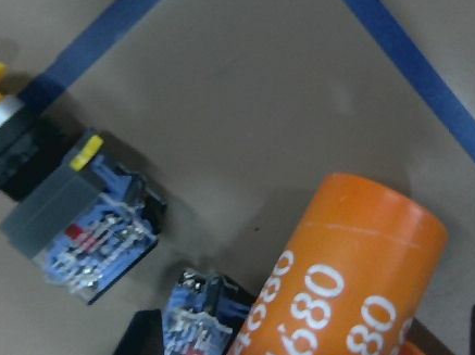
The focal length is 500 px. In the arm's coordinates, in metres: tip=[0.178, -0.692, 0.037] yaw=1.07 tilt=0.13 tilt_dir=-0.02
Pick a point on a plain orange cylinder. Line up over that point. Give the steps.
Plain orange cylinder: pixel (325, 329)
Where the gripper would land: (312, 319)
Error right in the picture: about 0.002 m
Error up in the picture: about 0.008 m
Picture right, in the arm's axes = (cos(yaw), sin(yaw)) = (cos(1.07), sin(1.07)) = (0.480, 0.877)
Picture up, in the arm's axes = (-sin(yaw), cos(yaw)) = (-0.877, 0.480)
Move = error right * picture right + error up * picture up = 0.002 * (0.480, 0.877) + 0.008 * (-0.877, 0.480) = (-0.006, 0.006) m
Target = tip + move = (0.178, -0.692) + (-0.006, 0.006) = (0.172, -0.686) m
Distance to move = sqrt((-0.006)^2 + 0.006^2) = 0.008 m
Lined up to begin with (within 0.02 m)? 0.008 < 0.02, so yes
